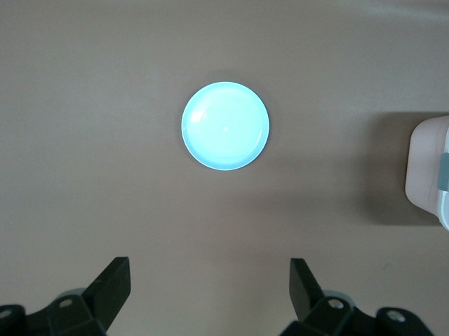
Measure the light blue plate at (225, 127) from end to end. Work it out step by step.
Real size: about 18.5 cm
Opposite edges: (225, 82), (225, 169)
Apparent size = 169 - 82 = 87 px
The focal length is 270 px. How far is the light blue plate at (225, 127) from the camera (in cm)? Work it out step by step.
Distance = focal length * real size / apparent size = 270 * 18.5 / 87 = 57.4 cm
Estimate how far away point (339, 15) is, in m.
0.562
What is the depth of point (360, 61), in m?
0.575
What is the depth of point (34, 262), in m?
0.634
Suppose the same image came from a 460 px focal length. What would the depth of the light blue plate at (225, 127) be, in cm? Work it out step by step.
Distance = focal length * real size / apparent size = 460 * 18.5 / 87 = 97.8 cm
